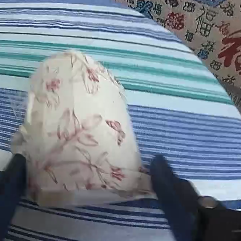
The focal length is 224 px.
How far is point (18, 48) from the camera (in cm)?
20.5
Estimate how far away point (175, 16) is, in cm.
40.0
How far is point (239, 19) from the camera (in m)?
0.331
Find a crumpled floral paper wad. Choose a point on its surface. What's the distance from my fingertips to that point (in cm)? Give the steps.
Where the fingertips would meet: pixel (90, 157), depth ≈ 12.9 cm
Crumpled floral paper wad: pixel (81, 133), depth ≈ 10.3 cm
Ahead = object depth - fingertip depth = 10.3 - 12.9 = -2.6 cm
Right of the fingertips ≈ -0.4 cm
Down from the fingertips ≈ -1.9 cm
Total distance = sqrt(ahead^2 + right^2 + down^2) = sqrt((-2.6)^2 + (-0.4)^2 + (-1.9)^2) = 3.2 cm
